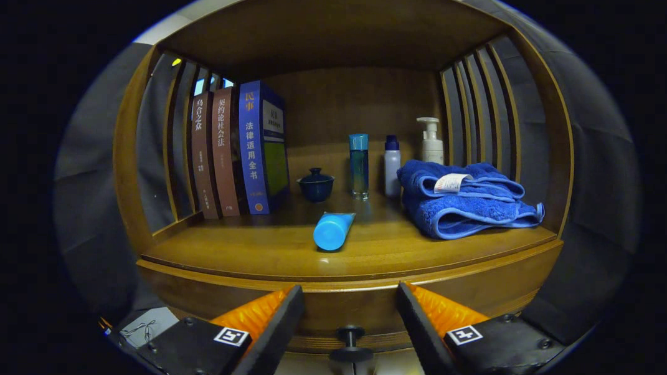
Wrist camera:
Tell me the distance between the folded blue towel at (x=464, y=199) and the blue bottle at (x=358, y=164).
Looks like 23.5 cm.

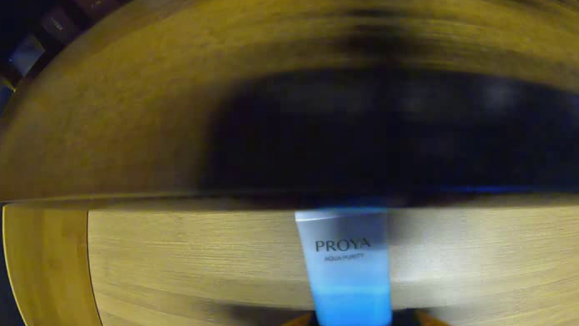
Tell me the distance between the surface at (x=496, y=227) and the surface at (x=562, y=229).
Looks like 5.3 cm.

